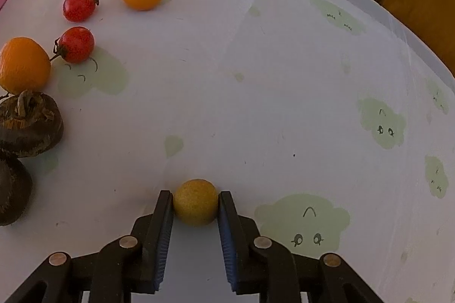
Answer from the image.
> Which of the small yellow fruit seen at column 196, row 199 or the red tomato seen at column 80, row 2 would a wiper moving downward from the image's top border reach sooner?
The red tomato.
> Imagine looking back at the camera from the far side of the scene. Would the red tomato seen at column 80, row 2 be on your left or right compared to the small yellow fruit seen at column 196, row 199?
Right.
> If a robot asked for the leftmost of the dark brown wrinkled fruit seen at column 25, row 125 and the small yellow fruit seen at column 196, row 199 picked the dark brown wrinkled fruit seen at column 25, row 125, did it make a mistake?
No.
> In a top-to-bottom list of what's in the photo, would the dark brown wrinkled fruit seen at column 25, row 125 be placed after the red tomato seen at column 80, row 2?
Yes.
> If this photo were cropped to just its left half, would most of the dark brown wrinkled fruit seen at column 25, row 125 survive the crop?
Yes.
